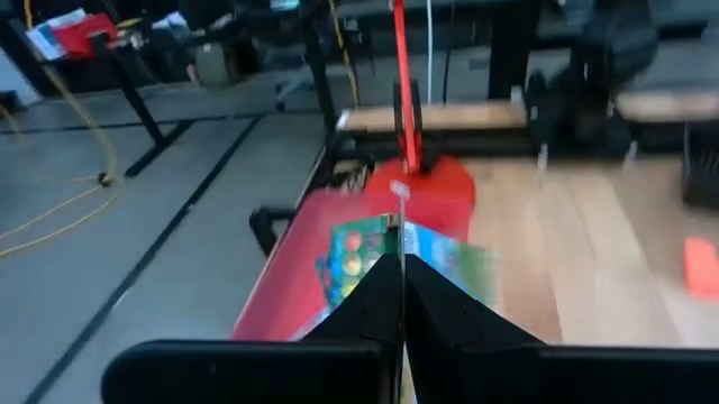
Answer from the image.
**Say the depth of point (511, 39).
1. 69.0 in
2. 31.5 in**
2

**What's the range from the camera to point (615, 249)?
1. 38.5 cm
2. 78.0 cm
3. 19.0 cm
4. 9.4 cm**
1

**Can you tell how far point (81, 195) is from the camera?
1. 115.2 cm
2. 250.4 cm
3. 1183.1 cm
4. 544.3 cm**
2

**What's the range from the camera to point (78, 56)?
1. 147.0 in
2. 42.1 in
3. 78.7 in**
3

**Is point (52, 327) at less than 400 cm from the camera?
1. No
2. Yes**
2

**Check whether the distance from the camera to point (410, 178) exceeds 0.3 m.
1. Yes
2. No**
1

